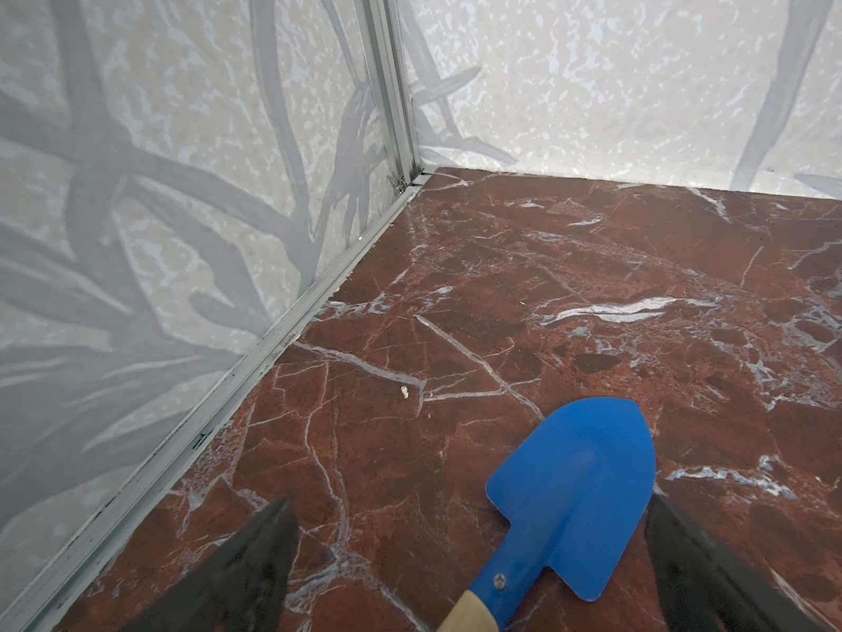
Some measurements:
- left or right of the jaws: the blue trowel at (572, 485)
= right
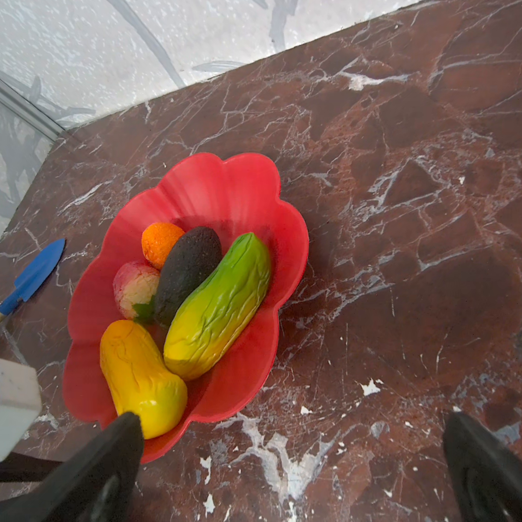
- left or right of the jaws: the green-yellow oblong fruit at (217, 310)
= left
